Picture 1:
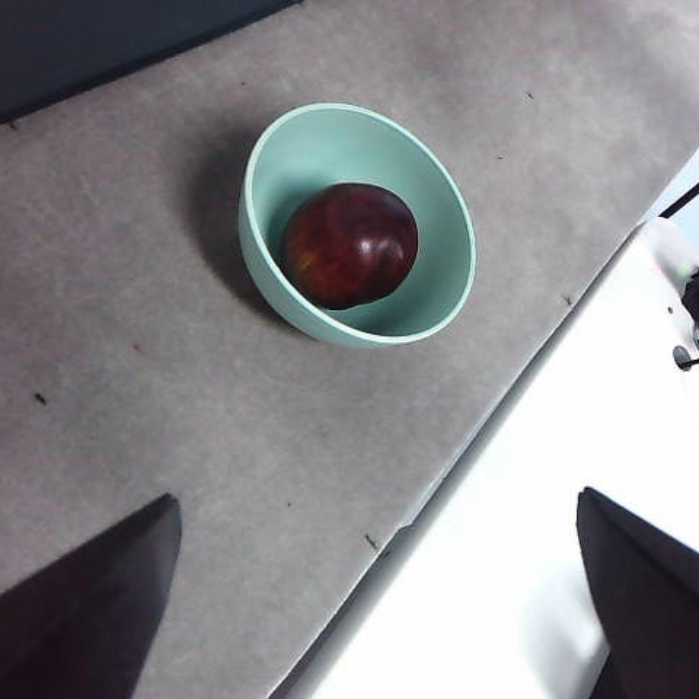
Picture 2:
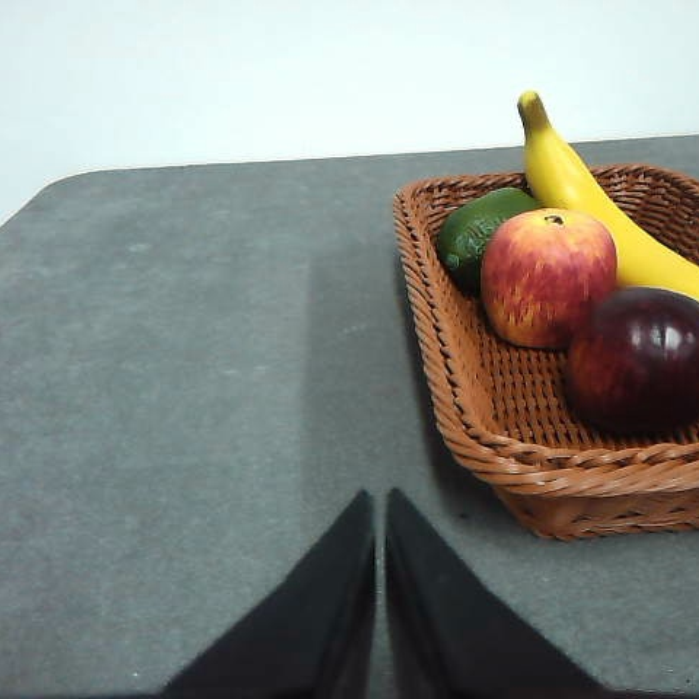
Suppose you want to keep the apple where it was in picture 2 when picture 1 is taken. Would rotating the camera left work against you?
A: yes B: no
B
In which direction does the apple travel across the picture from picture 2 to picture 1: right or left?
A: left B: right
A
